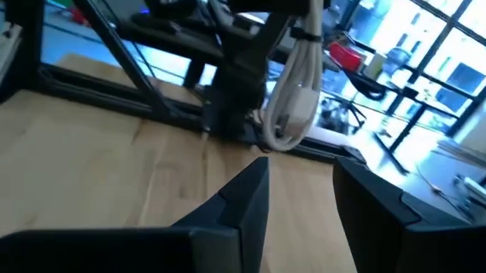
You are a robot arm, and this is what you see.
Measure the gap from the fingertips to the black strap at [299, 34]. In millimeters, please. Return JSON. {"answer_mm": 74}
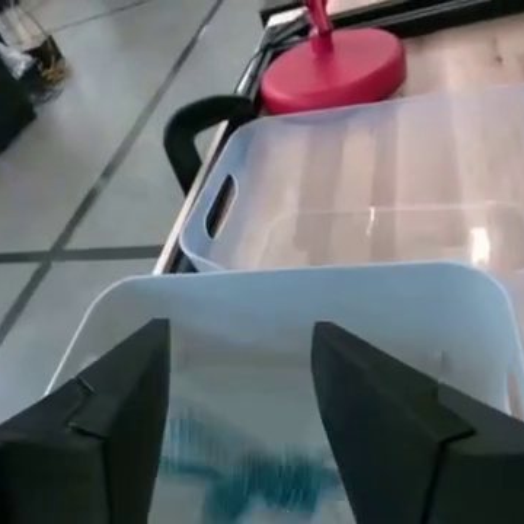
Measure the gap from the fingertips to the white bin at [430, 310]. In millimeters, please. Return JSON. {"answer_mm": 133}
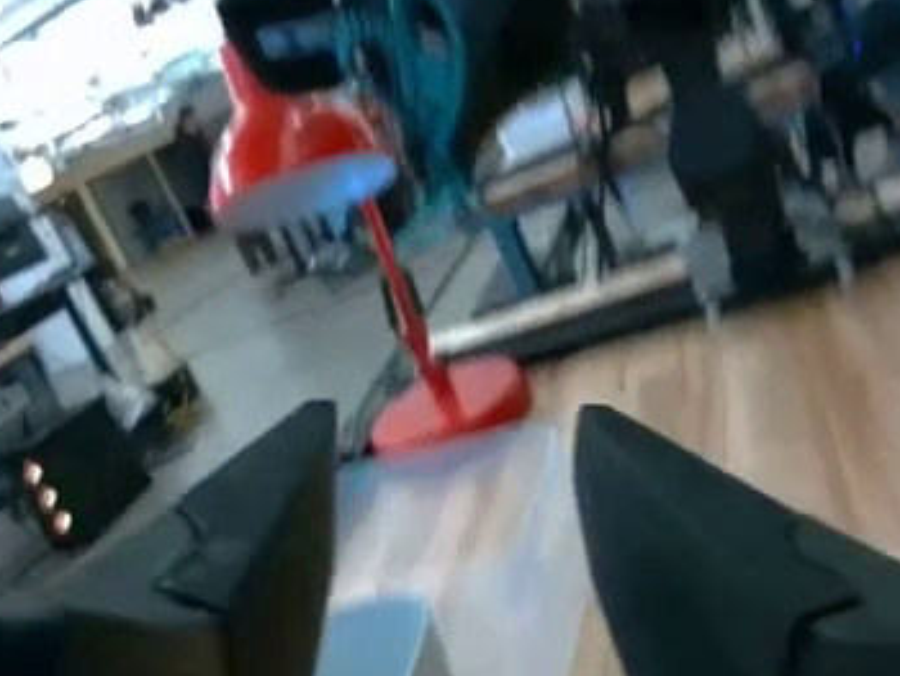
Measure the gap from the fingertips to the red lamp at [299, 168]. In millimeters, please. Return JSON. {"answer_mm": 423}
